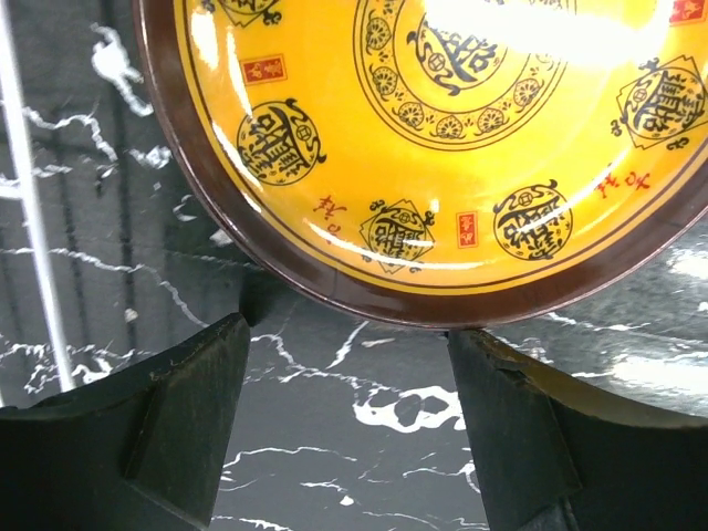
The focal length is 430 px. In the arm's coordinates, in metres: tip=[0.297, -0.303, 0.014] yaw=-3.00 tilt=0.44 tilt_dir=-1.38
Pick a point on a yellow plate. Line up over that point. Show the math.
Yellow plate: pixel (460, 154)
Spot straight below the gripper: (350, 320)
Offset right in the image ≈ 0.030 m
Offset up in the image ≈ 0.059 m
Image right, in the arm's axes = (cos(yaw), sin(yaw)) = (cos(-3.00), sin(-3.00)) = (-0.990, -0.141)
Image up, in the arm's axes = (-sin(yaw), cos(yaw)) = (0.141, -0.990)
Move = offset right × image right + offset up × image up = 0.030 × (-0.990, -0.141) + 0.059 × (0.141, -0.990) = (-0.021, -0.063) m
New position = tip + move = (0.297, -0.303) + (-0.021, -0.063) = (0.276, -0.366) m
Length of the move = √((-0.021)² + (-0.063)²) = 0.066 m
Lined up before the move (within 0.02 m)? 0.066 ≥ 0.02, so no
